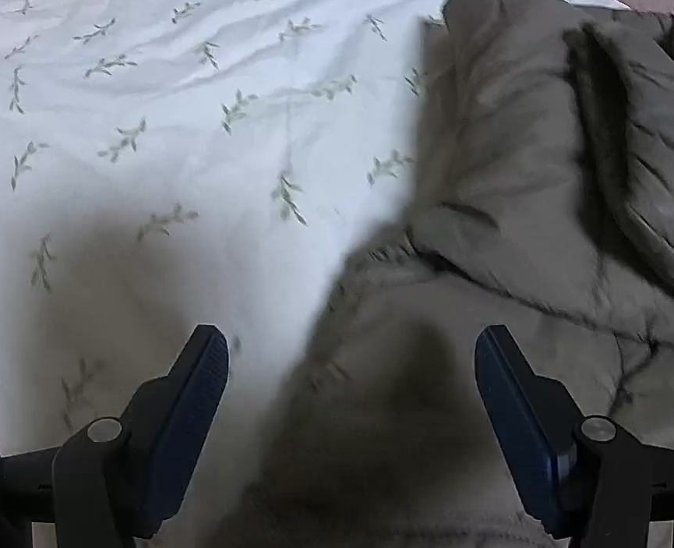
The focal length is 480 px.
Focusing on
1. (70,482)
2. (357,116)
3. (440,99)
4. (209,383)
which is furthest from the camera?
(440,99)

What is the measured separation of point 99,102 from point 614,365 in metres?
0.249

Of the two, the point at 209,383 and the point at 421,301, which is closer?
the point at 209,383

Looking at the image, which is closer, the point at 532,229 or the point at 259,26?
the point at 532,229

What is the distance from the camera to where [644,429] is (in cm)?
14.2

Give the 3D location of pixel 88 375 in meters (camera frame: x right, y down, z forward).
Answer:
(-0.084, 0.037, 0.145)

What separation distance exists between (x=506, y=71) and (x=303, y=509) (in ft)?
0.589

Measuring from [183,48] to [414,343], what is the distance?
7.50 inches

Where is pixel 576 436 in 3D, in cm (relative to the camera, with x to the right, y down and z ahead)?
(4.1, 2.9, 7.2)

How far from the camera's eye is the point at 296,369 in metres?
0.165

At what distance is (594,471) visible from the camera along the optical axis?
66 mm

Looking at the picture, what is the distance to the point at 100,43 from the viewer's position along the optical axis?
0.219 metres

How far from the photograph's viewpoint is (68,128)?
189 mm

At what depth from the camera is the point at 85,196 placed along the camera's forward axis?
175 millimetres

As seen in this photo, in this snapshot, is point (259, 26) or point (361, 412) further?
point (259, 26)

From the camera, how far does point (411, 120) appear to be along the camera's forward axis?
0.229 metres

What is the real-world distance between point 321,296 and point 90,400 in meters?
0.091

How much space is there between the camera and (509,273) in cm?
15.5

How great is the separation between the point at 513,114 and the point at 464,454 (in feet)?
0.410

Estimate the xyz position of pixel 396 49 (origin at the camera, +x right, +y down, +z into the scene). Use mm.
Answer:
(34, -128, 253)

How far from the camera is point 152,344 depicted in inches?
6.14

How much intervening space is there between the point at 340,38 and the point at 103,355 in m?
0.205

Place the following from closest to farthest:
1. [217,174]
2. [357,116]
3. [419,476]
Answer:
[419,476] → [217,174] → [357,116]
